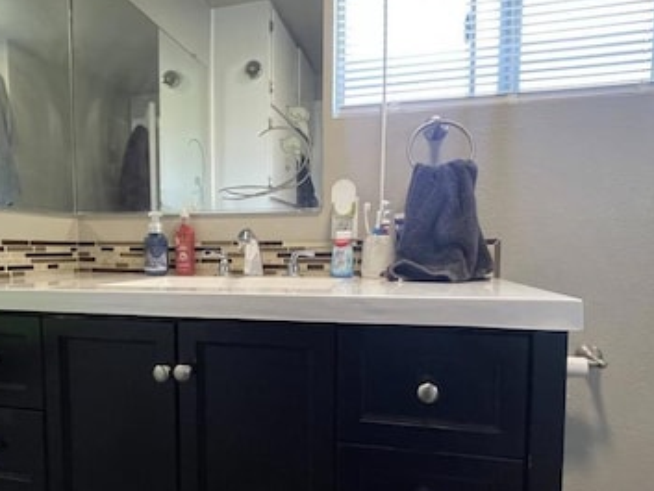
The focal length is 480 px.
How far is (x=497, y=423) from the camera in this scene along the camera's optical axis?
2.35 ft

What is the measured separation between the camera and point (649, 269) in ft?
4.04

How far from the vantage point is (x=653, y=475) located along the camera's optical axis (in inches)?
48.3

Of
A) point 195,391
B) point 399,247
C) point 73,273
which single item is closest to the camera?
point 195,391

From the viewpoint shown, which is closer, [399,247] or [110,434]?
[110,434]

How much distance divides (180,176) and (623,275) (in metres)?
1.19

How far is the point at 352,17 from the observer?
136cm

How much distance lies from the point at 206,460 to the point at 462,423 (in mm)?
427

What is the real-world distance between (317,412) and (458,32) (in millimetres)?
1058

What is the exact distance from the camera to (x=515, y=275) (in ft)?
4.19

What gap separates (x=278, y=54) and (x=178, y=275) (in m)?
0.68

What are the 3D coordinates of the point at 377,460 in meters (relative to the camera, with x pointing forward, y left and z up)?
(0.74, -0.07, -0.34)

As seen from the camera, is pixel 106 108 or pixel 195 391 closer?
pixel 195 391

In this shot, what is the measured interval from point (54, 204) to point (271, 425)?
1043mm

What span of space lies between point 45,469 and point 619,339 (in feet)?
4.35

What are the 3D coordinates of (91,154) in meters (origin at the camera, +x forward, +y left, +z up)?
(1.46, 0.76, 0.29)

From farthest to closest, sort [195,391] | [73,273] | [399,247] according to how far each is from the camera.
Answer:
[73,273]
[399,247]
[195,391]

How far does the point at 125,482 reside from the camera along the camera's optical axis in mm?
807

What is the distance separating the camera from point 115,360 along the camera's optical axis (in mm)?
809

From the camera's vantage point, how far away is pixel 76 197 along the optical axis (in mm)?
1462

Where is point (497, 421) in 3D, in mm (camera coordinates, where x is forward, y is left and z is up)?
(718, -243, -261)

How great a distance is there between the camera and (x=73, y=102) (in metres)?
1.47
